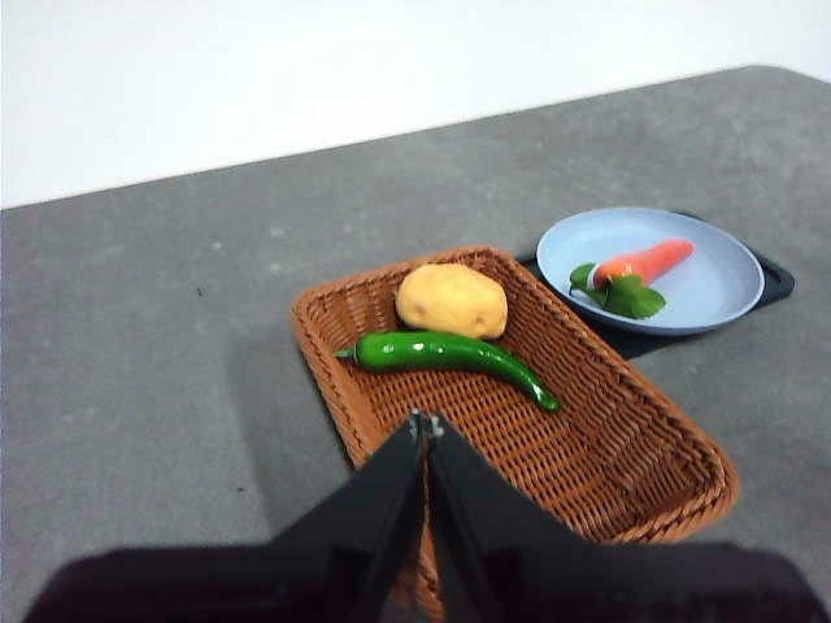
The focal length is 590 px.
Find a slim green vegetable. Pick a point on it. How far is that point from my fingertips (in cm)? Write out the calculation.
Where the fingertips would meet: at (425, 431), depth ~ 13.3 cm
Slim green vegetable: at (394, 351), depth ~ 44.7 cm
Forward = object depth - fingertip depth = 44.7 - 13.3 = 31.4 cm
Right of the fingertips ~ -2.4 cm
Down from the fingertips ~ 0.3 cm
Straight-line distance = sqrt(forward**2 + right**2 + down**2) = sqrt(31.4**2 + (-2.4)**2 + 0.3**2) = 31.5 cm
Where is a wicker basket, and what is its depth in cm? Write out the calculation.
Position in the image: (618, 464)
Edge pixels: (293, 315), (720, 449)
Apparent span = sqrt((720 - 293)**2 + (449 - 315)**2) = 448 px
True span ~ 30.0 cm
Distance from the camera = focal length * true span / apparent span = 590 * 30.0 / 448 = 39.5 cm
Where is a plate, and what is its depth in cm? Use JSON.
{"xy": [717, 284], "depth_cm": 55.8}
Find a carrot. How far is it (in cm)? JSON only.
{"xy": [651, 262], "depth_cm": 53.5}
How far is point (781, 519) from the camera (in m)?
0.374
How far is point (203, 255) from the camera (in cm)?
62.4
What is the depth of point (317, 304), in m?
0.465
